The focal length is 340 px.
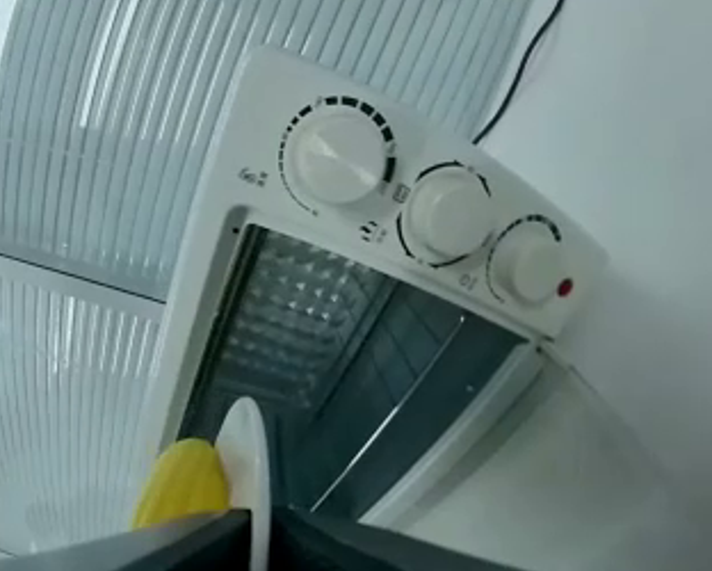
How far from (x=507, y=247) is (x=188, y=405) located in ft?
0.714

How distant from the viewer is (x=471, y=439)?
0.271 m

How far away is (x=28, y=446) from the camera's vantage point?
0.437m

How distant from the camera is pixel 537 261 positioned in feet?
0.613

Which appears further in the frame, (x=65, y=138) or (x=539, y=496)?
(x=65, y=138)

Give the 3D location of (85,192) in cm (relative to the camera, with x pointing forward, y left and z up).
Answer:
(35.3, 33.6, 13.4)

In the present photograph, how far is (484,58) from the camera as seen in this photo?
0.436m

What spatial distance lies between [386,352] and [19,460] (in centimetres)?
78.6

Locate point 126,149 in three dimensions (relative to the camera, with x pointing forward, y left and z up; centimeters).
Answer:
(35.5, 26.9, 18.0)

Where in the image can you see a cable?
(539, 33)

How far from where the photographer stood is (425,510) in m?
0.301

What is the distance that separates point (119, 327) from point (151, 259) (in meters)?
0.121

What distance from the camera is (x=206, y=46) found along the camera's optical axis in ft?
1.125

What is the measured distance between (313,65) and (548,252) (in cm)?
14.8

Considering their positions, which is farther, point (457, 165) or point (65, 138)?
point (65, 138)

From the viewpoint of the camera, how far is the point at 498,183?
17.8cm

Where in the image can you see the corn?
(179,489)

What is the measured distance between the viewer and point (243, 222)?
0.158m

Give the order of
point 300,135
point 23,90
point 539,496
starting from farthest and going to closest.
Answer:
point 23,90 → point 539,496 → point 300,135
